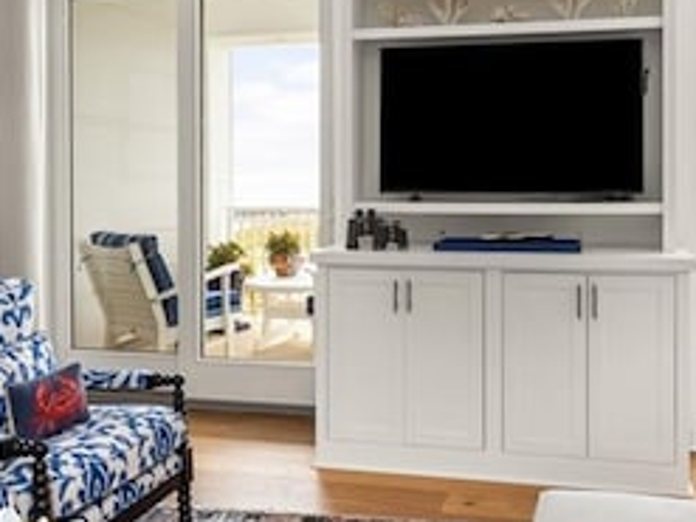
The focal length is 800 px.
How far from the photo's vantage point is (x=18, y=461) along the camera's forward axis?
2.41m

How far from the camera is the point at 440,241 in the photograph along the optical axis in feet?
11.8

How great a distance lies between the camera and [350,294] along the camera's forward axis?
141 inches

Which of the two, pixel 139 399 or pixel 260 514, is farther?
pixel 139 399

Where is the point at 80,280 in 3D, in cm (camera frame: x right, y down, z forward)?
(-146, 8, 474)

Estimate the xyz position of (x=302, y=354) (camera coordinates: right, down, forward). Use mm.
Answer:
(-212, 474, 4382)

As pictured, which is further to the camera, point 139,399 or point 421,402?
point 139,399

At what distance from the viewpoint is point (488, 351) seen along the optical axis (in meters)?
3.38

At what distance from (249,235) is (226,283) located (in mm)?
298

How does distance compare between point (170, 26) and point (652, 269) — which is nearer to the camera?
point (652, 269)

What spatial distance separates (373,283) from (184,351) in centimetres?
146

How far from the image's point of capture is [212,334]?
14.8ft

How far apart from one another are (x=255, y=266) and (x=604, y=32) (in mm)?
2188

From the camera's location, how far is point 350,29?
11.9ft

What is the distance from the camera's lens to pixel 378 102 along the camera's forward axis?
12.3 feet

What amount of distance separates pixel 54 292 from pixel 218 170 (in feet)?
3.85

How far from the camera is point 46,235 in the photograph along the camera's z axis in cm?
466

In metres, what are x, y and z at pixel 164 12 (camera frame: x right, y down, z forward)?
(-0.98, -1.37, 4.41)

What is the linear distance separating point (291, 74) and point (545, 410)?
6.97 feet

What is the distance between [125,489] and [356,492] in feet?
3.47

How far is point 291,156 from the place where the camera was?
166 inches
